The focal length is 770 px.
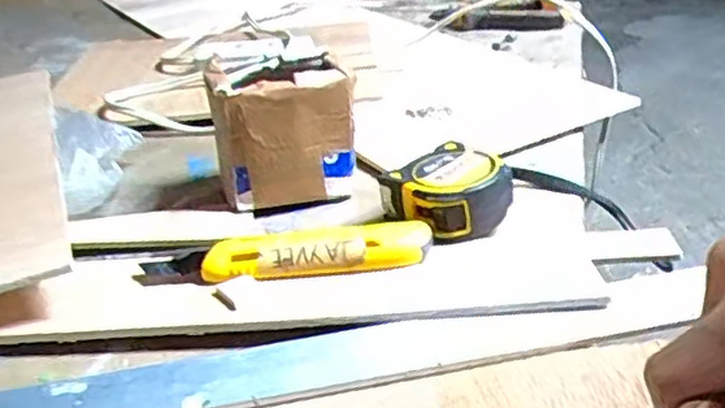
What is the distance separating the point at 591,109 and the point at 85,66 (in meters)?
0.51

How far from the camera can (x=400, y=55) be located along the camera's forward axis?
0.77 m

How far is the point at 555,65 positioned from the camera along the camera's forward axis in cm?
73.9

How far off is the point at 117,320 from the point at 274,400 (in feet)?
0.34

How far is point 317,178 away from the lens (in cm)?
50.4

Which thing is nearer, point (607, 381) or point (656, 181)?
point (607, 381)

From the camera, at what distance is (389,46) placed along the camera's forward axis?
31.21 inches

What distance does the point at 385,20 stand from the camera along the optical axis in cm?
88.2

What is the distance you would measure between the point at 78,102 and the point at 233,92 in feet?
0.88

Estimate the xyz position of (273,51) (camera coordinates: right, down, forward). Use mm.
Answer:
(-86, -148, 742)

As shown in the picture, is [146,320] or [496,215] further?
[496,215]

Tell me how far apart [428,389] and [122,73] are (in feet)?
1.73

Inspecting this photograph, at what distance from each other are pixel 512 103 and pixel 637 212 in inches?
56.23

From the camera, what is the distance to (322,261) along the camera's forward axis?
42.2 centimetres

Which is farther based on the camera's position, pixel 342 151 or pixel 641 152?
pixel 641 152

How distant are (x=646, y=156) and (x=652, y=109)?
0.27m

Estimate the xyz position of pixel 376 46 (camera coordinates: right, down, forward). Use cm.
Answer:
(1.4, -15.9, 77.1)

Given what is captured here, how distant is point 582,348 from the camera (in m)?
0.36

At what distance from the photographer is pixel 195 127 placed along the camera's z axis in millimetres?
645

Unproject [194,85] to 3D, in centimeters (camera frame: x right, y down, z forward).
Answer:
(-15.1, -10.7, 69.0)

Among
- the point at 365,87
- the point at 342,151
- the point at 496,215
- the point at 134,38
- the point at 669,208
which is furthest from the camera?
the point at 669,208

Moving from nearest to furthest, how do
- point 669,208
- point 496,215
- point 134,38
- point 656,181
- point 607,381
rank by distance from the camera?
point 607,381, point 496,215, point 134,38, point 669,208, point 656,181

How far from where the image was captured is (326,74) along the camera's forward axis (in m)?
0.48
